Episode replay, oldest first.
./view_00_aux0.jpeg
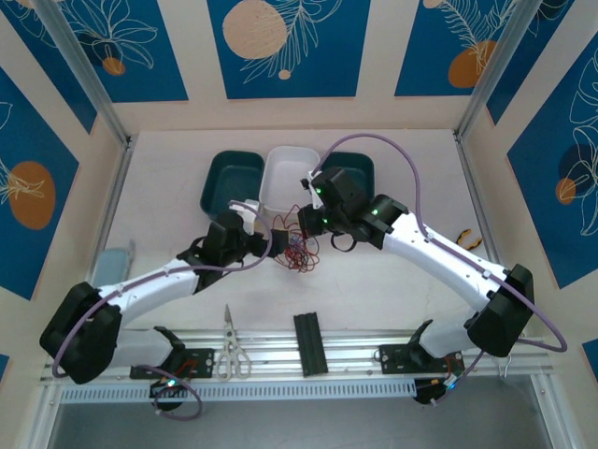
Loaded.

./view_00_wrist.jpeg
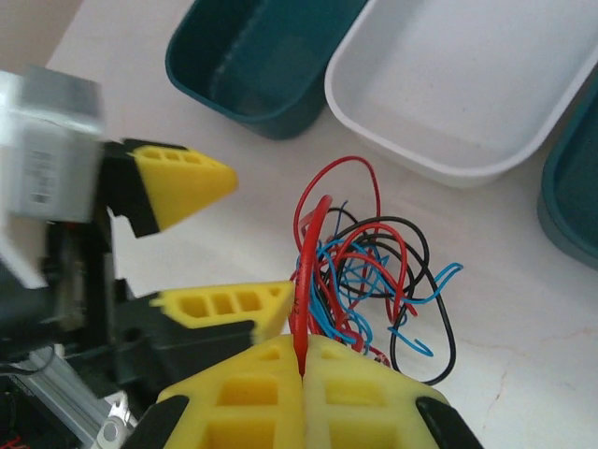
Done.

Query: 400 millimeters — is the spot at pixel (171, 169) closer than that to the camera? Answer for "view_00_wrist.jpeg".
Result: yes
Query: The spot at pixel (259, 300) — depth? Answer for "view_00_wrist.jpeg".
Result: about 156 millimeters
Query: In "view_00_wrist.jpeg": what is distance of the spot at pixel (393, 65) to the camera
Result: about 337 millimeters
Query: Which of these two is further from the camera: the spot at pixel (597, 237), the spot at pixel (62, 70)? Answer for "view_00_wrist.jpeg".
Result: the spot at pixel (62, 70)
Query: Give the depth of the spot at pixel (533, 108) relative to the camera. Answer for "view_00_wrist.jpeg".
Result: about 289 millimeters
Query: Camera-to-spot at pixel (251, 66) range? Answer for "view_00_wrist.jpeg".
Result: about 395 millimeters
